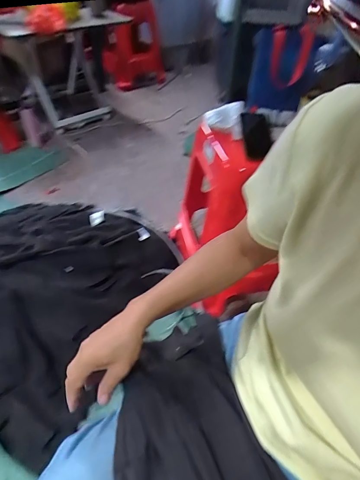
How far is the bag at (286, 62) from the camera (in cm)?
73.6
